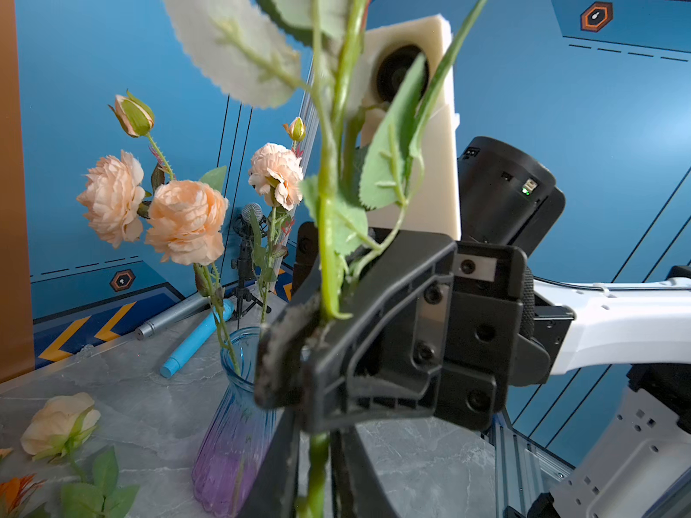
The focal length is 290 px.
| end effector tip to the vase at (239, 434) distance | 31.8 cm. |
| end effector centering move for the large green leaf at (106, 470) | 27.1 cm left; 31.2 cm down. |
| the large green leaf at (106, 470) offset from the fingertips along pointing direction | 15.2 cm. |
